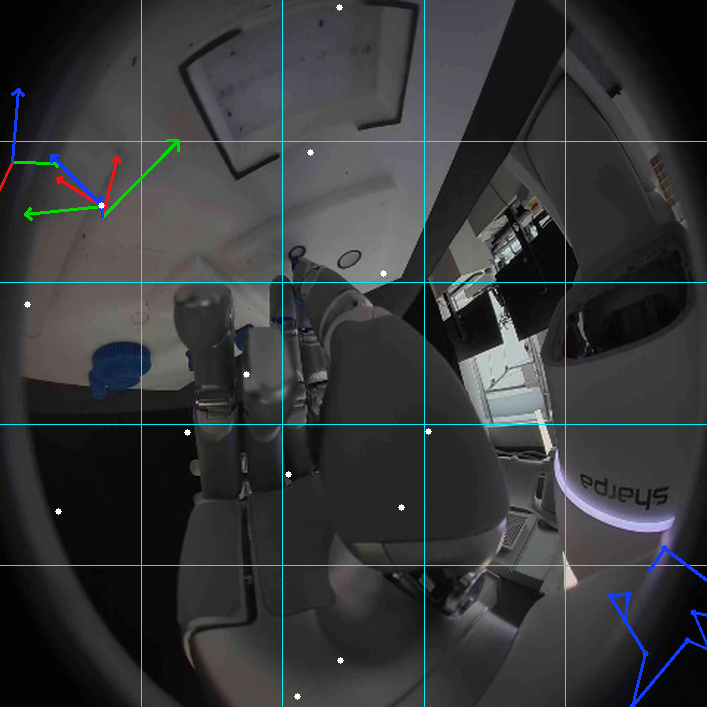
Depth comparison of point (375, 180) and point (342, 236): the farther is point (342, 236).
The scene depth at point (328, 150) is 77 mm.
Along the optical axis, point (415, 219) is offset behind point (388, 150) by 71 mm.
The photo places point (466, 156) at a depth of 106 mm.
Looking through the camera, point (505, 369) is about 3052 mm away.
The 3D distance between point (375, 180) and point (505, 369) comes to 4189 mm.
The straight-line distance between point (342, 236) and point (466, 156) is 110 mm.
